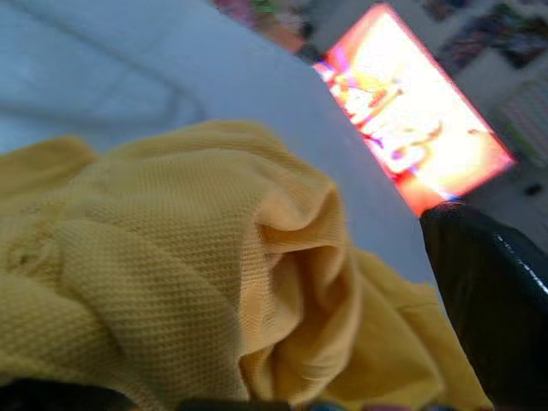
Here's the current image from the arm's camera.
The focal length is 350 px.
yellow fabric (x, y): (213,257)
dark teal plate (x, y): No dark teal plate in view
